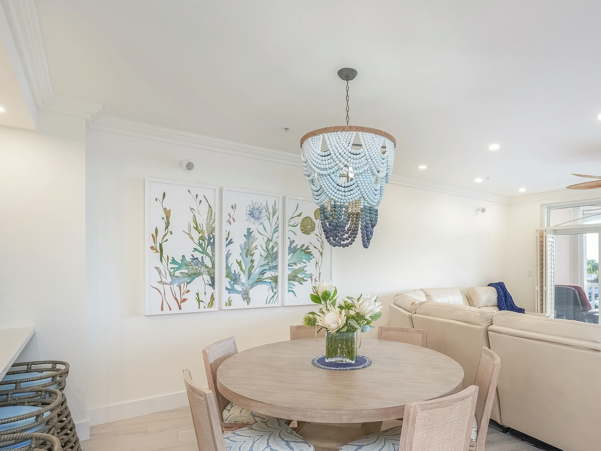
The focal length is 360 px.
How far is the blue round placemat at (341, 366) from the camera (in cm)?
212.5
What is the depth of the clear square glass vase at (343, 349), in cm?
211.3
